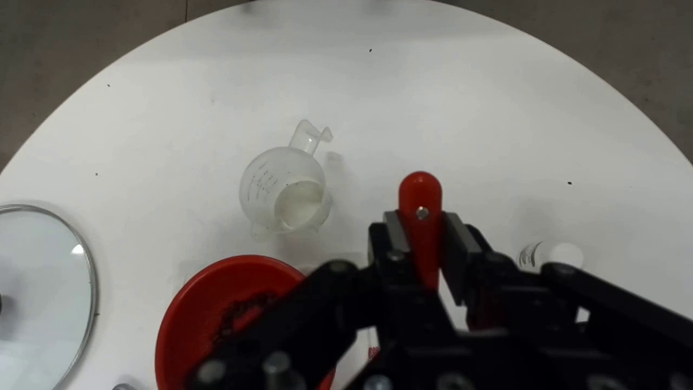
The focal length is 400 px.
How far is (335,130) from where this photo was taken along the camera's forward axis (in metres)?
0.47

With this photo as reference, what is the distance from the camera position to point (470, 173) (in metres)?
0.43

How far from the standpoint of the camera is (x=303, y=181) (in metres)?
0.39

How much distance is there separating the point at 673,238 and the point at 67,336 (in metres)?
0.64

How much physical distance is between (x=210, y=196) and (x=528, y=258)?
1.156 feet

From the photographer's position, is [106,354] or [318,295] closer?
[318,295]

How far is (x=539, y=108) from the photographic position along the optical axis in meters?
0.44

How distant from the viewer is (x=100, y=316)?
1.469 feet

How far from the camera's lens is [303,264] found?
0.44 m

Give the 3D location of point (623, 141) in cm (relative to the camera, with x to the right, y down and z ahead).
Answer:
(29.2, -5.7, 41.8)

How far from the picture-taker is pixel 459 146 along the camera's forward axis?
1.450 ft

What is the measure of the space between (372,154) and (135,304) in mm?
317

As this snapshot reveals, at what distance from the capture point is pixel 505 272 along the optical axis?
0.394 feet

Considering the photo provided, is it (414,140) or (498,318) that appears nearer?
(498,318)

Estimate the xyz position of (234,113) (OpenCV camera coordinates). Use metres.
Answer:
(-0.137, -0.100, 0.487)

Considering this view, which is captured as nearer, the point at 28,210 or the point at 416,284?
the point at 416,284

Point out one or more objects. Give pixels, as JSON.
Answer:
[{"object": "clear jug", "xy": [270, 179]}]

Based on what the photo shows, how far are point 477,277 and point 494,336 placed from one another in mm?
25
